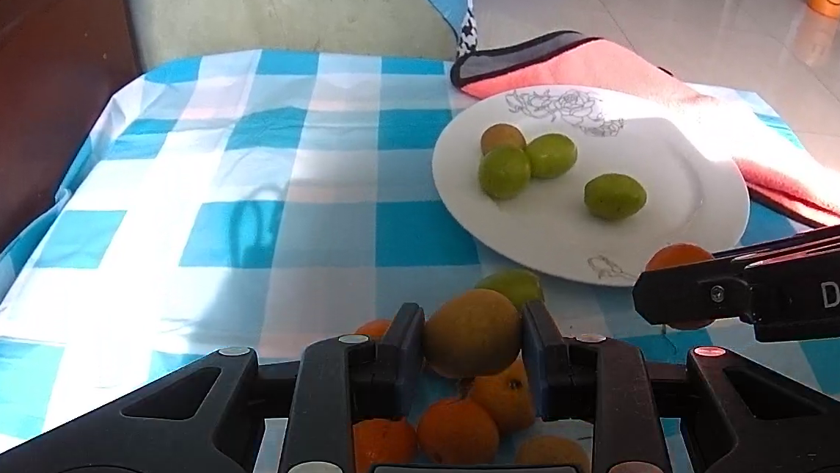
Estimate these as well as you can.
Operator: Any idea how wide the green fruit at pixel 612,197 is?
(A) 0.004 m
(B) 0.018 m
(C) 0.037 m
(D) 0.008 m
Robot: (C) 0.037 m
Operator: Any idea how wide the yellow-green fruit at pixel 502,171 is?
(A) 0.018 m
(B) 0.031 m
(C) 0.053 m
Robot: (B) 0.031 m
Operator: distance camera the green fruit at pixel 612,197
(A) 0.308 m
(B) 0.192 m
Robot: (A) 0.308 m
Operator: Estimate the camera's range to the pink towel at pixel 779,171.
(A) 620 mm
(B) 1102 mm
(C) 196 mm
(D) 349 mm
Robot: (D) 349 mm
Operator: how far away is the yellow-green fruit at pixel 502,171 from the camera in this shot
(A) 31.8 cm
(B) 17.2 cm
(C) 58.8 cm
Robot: (A) 31.8 cm
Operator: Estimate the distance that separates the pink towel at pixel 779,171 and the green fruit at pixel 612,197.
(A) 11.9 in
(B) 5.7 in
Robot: (B) 5.7 in
